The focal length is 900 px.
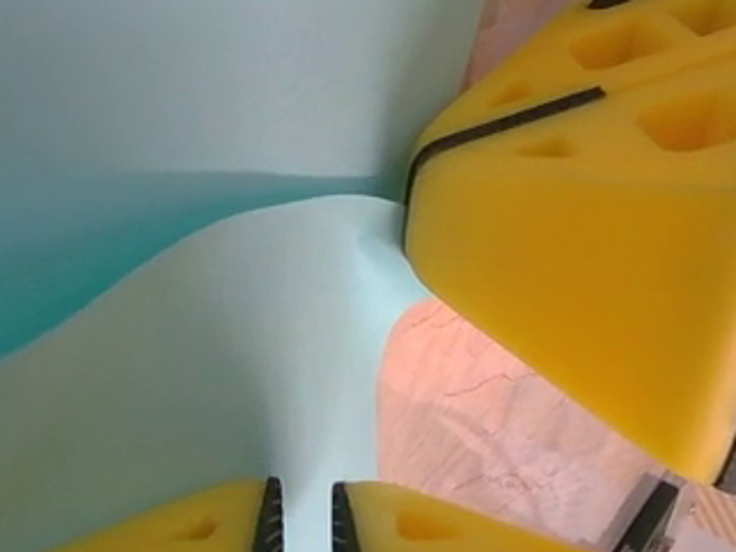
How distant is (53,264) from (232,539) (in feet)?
0.09

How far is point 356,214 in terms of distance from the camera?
0.10 m

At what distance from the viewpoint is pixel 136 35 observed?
64 mm

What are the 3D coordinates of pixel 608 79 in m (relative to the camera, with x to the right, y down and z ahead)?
(0.026, -0.022, 0.100)

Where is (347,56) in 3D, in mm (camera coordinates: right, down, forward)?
(-2, -22, 89)

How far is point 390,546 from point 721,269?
0.04 meters

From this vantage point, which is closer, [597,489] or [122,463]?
[122,463]

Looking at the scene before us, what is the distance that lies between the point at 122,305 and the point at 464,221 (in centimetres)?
3.8

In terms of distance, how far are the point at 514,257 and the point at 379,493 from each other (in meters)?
0.03

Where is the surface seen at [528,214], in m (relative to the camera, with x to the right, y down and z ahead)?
(0.016, -0.006, 0.091)

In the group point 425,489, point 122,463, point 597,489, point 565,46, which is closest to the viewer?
point 122,463

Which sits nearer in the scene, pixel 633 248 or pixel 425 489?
pixel 633 248

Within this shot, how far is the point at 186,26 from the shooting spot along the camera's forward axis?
6.8cm

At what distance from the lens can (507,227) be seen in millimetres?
93

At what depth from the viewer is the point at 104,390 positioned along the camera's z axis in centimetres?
7.8

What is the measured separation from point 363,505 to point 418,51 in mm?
50

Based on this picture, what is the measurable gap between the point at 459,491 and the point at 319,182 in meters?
0.11

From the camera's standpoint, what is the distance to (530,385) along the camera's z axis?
0.660 feet

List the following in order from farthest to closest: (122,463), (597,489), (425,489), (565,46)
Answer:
(597,489)
(425,489)
(565,46)
(122,463)

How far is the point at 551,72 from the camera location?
105mm

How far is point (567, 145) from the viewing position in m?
0.09

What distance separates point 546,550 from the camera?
3.02 inches

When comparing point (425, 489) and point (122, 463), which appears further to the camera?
point (425, 489)
